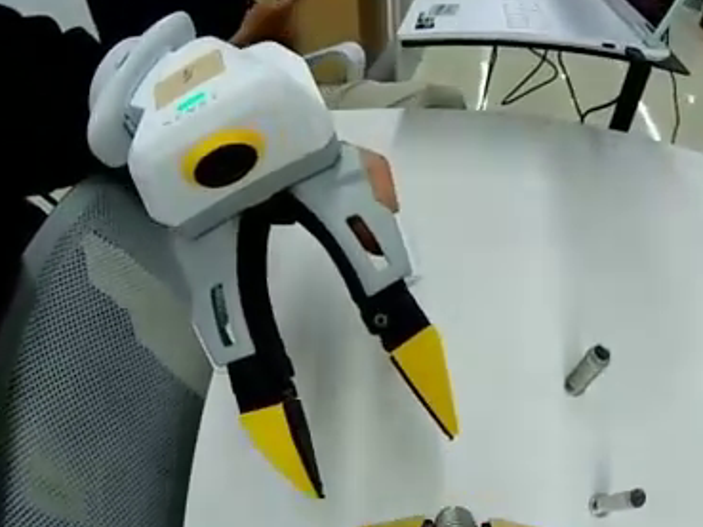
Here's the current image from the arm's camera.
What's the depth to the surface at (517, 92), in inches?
75.1
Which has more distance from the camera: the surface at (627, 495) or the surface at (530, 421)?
surface at (530, 421)
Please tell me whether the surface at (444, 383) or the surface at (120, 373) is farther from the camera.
surface at (120, 373)
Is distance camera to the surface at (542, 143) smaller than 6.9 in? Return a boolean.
False
